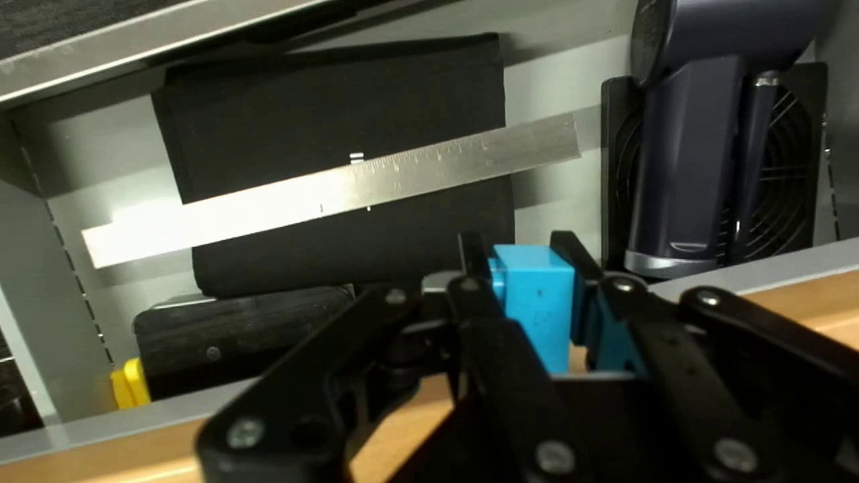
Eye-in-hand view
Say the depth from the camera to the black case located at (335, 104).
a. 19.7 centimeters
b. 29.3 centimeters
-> b.
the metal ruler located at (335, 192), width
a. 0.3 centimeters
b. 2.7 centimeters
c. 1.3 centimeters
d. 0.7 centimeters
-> b.
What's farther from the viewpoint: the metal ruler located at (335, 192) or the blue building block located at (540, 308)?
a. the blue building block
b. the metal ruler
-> b.
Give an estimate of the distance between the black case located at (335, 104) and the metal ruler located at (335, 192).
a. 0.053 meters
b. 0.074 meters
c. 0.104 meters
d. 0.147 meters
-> a.
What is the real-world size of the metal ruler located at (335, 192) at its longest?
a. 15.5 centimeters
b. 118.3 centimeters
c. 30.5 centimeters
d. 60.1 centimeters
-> c.
